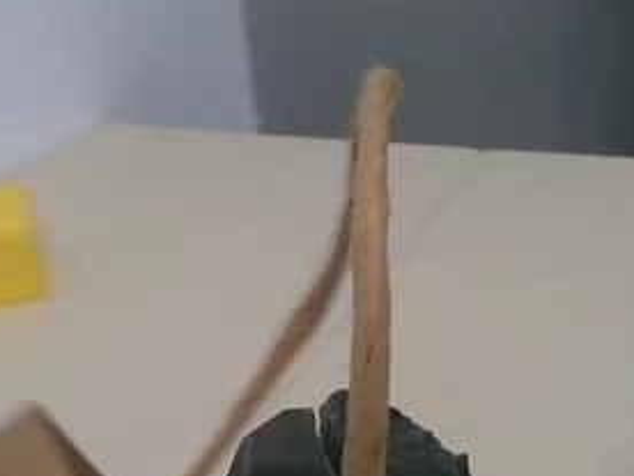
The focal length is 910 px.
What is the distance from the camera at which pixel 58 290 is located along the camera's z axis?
567 millimetres

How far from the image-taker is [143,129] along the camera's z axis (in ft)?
2.78

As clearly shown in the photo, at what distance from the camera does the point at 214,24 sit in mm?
1012

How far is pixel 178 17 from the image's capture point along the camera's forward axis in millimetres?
954
